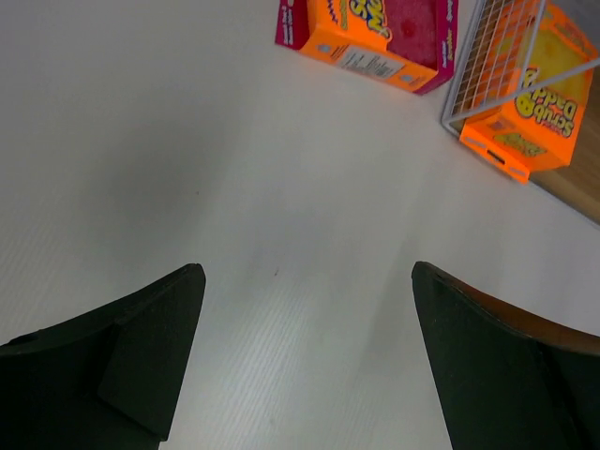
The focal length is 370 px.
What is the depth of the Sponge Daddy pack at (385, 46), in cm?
31.9
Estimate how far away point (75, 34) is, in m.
0.240
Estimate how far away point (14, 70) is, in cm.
22.6
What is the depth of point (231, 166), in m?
0.277
